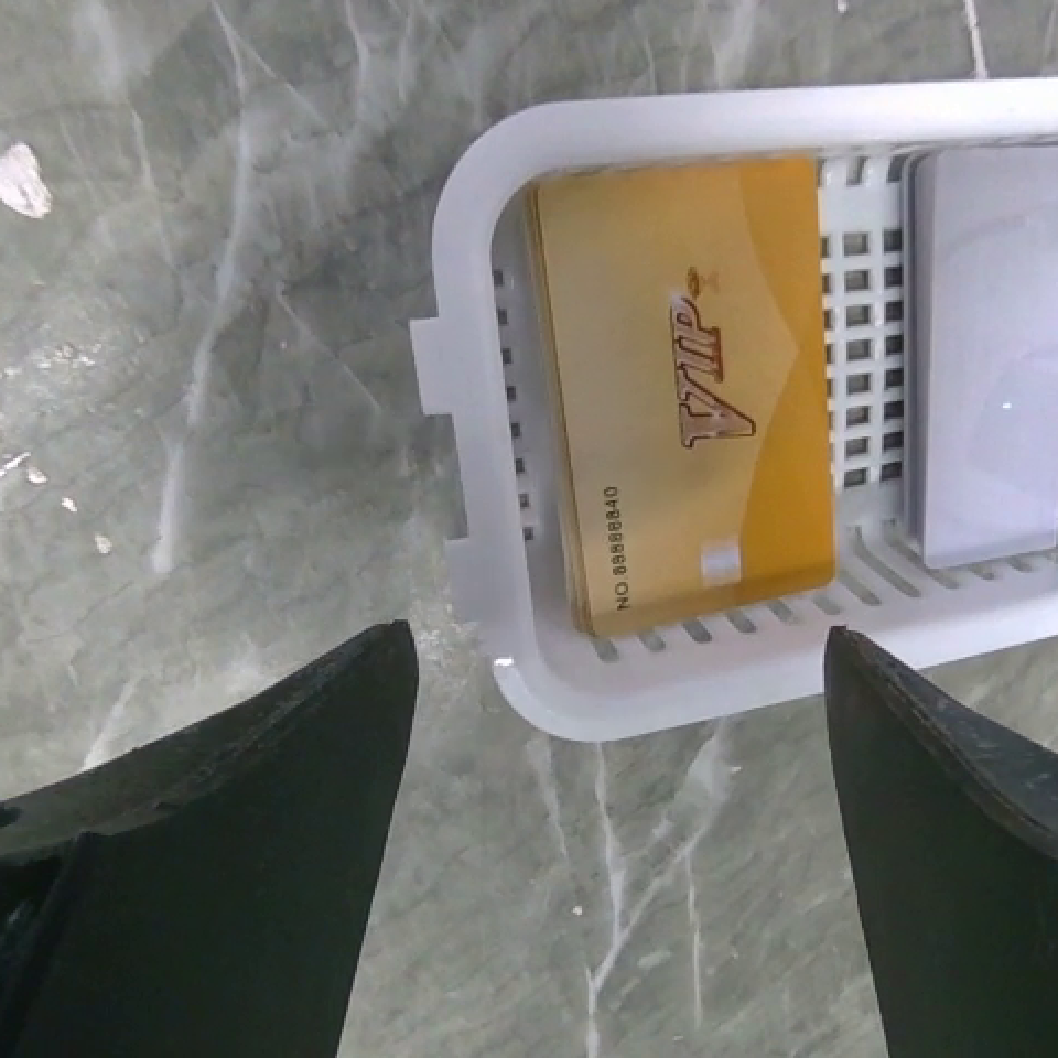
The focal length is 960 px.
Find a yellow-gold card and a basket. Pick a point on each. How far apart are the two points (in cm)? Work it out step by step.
Yellow-gold card: pixel (682, 243), depth: about 17.2 cm
Basket: pixel (598, 688), depth: about 17.3 cm
Offset across the image: about 8.2 cm
Depth offset = 17.3 - 17.2 = 0.1 cm
Straight-line distance = sqrt(offset across the image^2 + depth offset^2) = sqrt(8.2^2 + 0.1^2) = 8.2 cm
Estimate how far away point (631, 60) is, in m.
0.177
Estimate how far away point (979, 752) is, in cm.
9.4
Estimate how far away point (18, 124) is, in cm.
14.9
